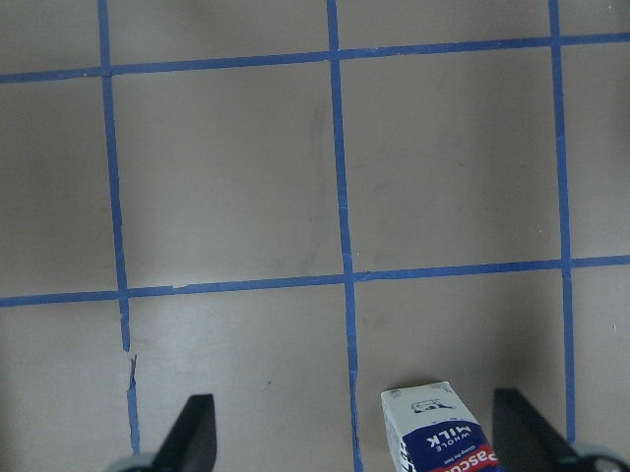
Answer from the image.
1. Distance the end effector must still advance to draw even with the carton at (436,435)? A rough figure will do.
about 21 cm
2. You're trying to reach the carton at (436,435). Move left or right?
right
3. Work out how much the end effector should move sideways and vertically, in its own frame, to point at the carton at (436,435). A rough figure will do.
right 9 cm; down 13 cm
